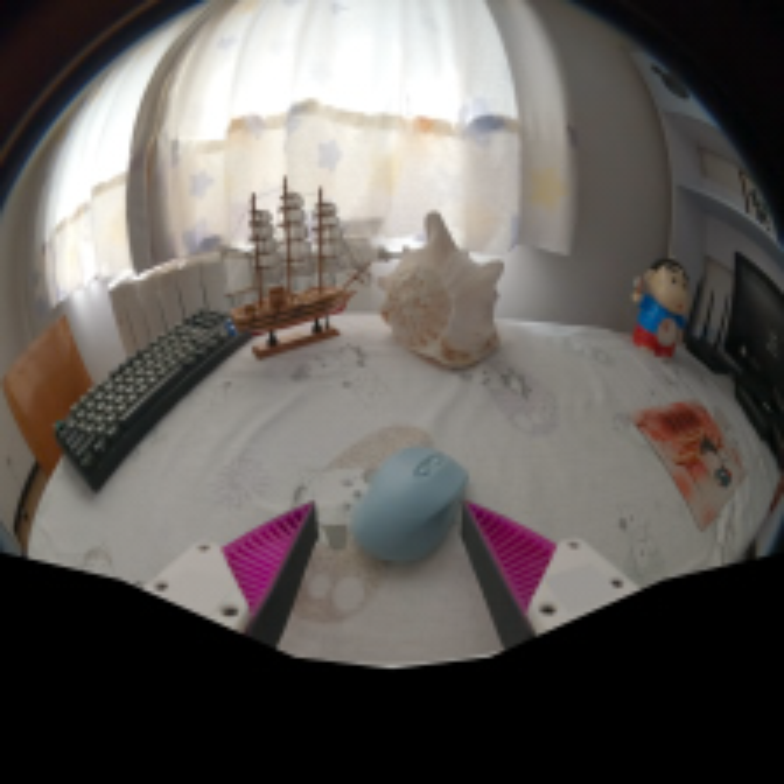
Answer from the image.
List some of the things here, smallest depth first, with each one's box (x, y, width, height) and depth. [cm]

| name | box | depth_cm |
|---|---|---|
| blue computer mouse | [350, 448, 119, 116] | 18.1 |
| wooden model ship | [231, 178, 137, 182] | 36.7 |
| white conch shell | [378, 214, 126, 154] | 37.2 |

